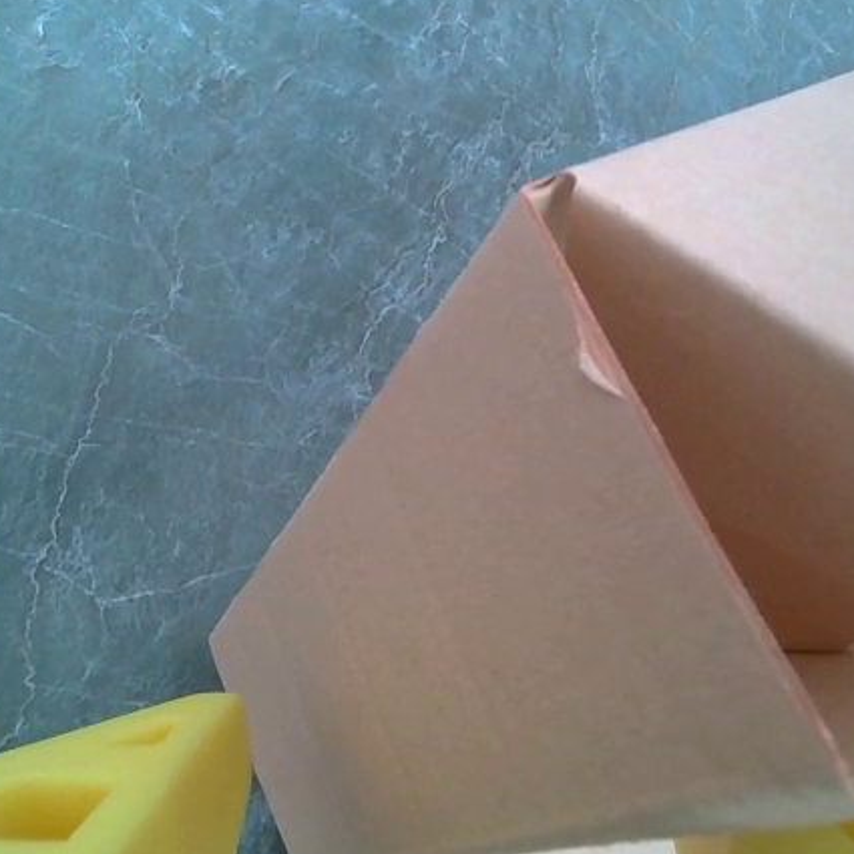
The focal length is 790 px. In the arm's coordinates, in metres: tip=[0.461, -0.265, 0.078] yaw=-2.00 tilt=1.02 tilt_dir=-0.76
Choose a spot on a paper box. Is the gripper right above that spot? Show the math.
Paper box: pixel (621, 577)
Where the gripper would land: (454, 730)
Error right in the image: about -0.008 m (measured in the arm's xy plane; from this camera angle, the point appears right of the landing spot)
Error up in the image: about 0.005 m
Image right, in the arm's axes = (cos(yaw), sin(yaw)) = (cos(-2.00), sin(-2.00)) = (-0.416, -0.909)
Image up, in the arm's axes = (-sin(yaw), cos(yaw)) = (0.909, -0.416)
Move = error right * image right + error up * image up = -0.008 * (-0.416, -0.909) + 0.005 * (0.909, -0.416) = (0.008, 0.005) m
Target = tip + move = (0.461, -0.265) + (0.008, 0.005) = (0.469, -0.260) m
Length of the move = sqrt(0.008^2 + 0.005^2) = 0.009 m
Lined up (within 0.02 m)? 0.009 < 0.02, so yes
